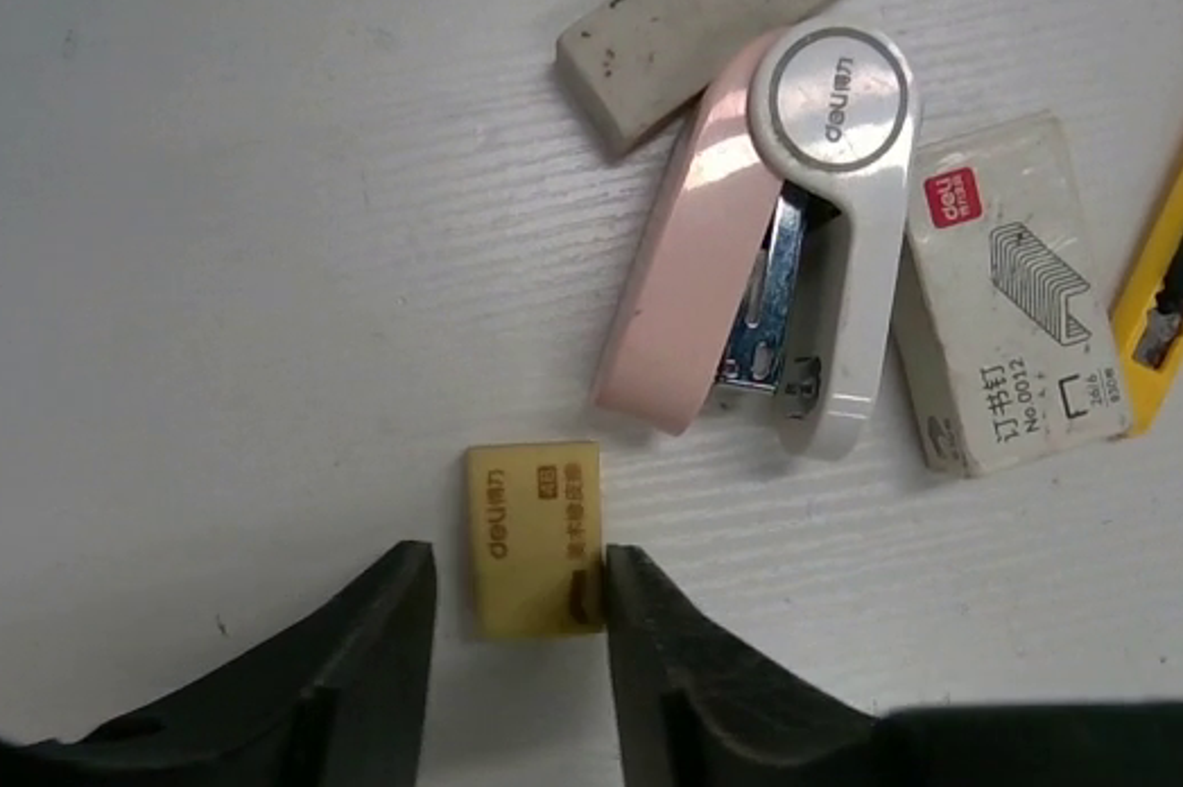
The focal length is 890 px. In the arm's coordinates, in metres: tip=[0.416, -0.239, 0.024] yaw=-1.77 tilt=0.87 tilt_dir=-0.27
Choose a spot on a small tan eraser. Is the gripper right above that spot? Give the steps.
Small tan eraser: pixel (530, 539)
Spot straight below the gripper: (516, 560)
Error right in the image ≈ 0.002 m
Error up in the image ≈ 0.004 m
Image right, in the arm's axes = (cos(yaw), sin(yaw)) = (cos(-1.77), sin(-1.77)) = (-0.198, -0.980)
Image up, in the arm's axes = (-sin(yaw), cos(yaw)) = (0.980, -0.198)
Move = error right · image right + error up · image up = 0.002 · (-0.198, -0.980) + 0.004 · (0.980, -0.198) = (0.004, -0.003) m
Goal = tip + move = (0.416, -0.239) + (0.004, -0.003) = (0.420, -0.242) m
Length of the move = √(0.004² + (-0.003)²) = 0.005 m
Lined up (within 0.02 m)? 0.005 < 0.02, so yes
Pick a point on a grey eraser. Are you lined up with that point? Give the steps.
Grey eraser: pixel (722, 19)
Spot straight below the gripper: (516, 560)
Error right in the image ≈ 0.035 m
Error up in the image ≈ 0.090 m
Image right, in the arm's axes = (cos(yaw), sin(yaw)) = (cos(-1.77), sin(-1.77)) = (-0.198, -0.980)
Image up, in the arm's axes = (-sin(yaw), cos(yaw)) = (0.980, -0.198)
Move = error right · image right + error up · image up = 0.035 · (-0.198, -0.980) + 0.090 · (0.980, -0.198) = (0.081, -0.052) m
Goal = tip + move = (0.416, -0.239) + (0.081, -0.052) = (0.497, -0.291) m
Length of the move = √(0.081² + (-0.052)²) = 0.096 m
Lined up (within 0.02 m)? 0.096 ≥ 0.02, so no
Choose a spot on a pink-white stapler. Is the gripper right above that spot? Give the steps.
Pink-white stapler: pixel (772, 229)
Spot straight below the gripper: (516, 560)
Error right in the image ≈ 0.040 m
Error up in the image ≈ 0.053 m
Image right, in the arm's axes = (cos(yaw), sin(yaw)) = (cos(-1.77), sin(-1.77)) = (-0.198, -0.980)
Image up, in the arm's axes = (-sin(yaw), cos(yaw)) = (0.980, -0.198)
Move = error right · image right + error up · image up = 0.040 · (-0.198, -0.980) + 0.053 · (0.980, -0.198) = (0.044, -0.050) m
Goal = tip + move = (0.416, -0.239) + (0.044, -0.050) = (0.460, -0.289) m
Length of the move = √(0.044² + (-0.050)²) = 0.067 m
Lined up (within 0.02 m)? 0.067 ≥ 0.02, so no
